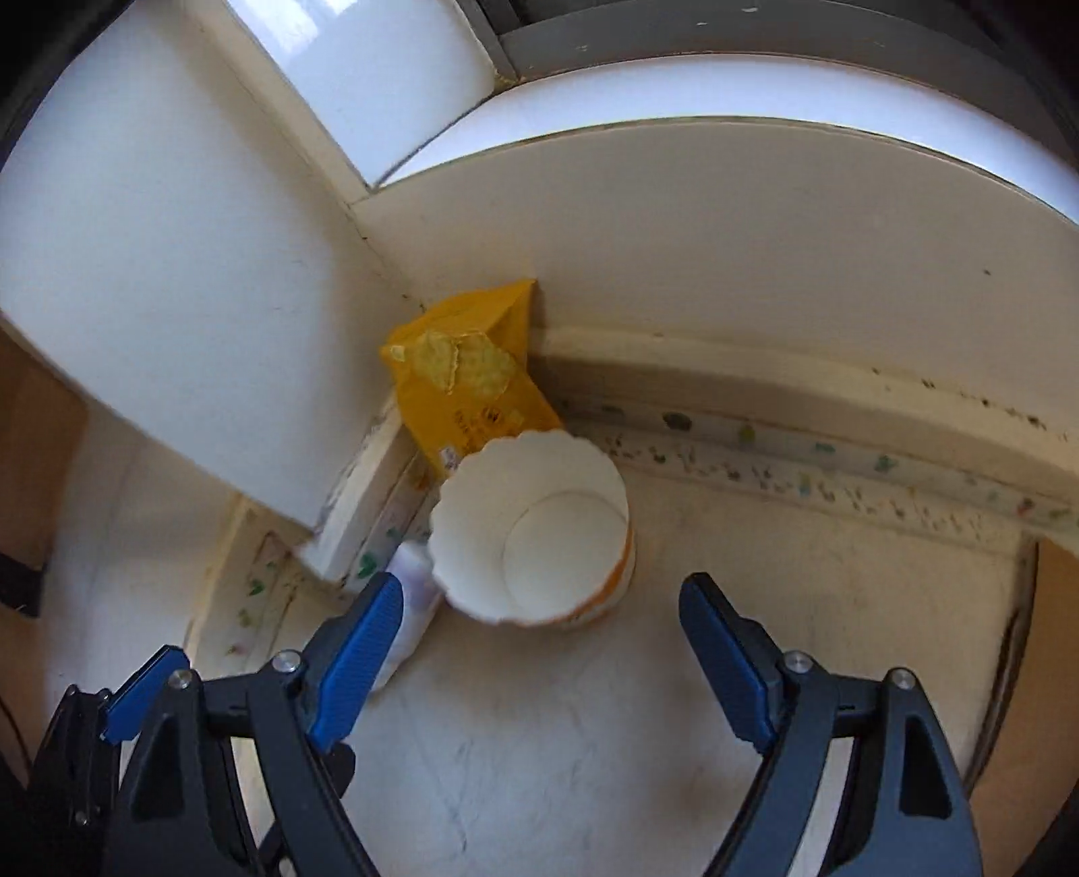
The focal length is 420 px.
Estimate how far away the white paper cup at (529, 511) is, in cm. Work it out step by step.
Physical size ≈ 4.7 cm
Edges: (526, 431), (534, 625)
Apparent size = √((534 − 526)² + (625 − 431)²) = 194 px
Depth = focal length × physical size / apparent size = 420 × 4.7 / 194 = 10.2 cm
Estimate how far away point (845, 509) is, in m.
0.098
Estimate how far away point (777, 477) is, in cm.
11.1
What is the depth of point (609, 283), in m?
0.107
